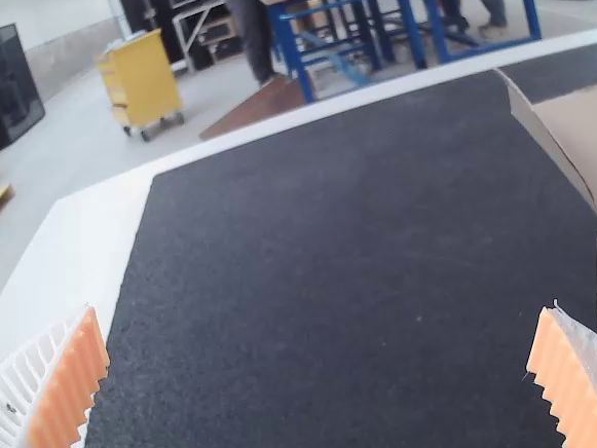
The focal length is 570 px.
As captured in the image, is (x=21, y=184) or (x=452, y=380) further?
(x=21, y=184)

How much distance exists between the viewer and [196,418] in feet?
1.300

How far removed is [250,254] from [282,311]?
0.125 m

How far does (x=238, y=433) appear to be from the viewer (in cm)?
37.0

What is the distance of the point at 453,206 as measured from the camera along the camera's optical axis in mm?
561

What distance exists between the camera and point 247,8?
3.998m

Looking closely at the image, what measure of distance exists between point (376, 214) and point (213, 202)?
0.855 ft

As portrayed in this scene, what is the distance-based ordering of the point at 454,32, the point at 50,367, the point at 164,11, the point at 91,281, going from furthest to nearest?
the point at 164,11 > the point at 454,32 > the point at 91,281 > the point at 50,367

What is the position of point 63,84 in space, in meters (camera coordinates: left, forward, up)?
(3.751, 7.996, 2.203)

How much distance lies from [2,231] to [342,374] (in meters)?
4.201

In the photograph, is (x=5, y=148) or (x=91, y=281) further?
(x=5, y=148)

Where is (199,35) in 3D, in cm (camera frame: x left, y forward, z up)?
(121.2, 645.0, 228.3)

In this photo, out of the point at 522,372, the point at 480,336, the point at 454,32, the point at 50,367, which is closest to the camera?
the point at 50,367

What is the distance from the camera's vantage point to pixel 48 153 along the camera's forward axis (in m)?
5.757

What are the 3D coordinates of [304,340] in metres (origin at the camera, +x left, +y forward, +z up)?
(-0.005, 0.444, -0.092)

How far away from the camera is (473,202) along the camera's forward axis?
554 millimetres

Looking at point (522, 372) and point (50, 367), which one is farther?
point (522, 372)

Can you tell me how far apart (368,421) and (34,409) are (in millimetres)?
290

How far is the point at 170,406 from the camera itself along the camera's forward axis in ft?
1.367

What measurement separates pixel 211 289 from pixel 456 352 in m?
0.271

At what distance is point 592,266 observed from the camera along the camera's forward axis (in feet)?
1.316

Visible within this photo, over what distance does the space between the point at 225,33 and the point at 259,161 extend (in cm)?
604.9

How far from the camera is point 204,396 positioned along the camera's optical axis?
417mm
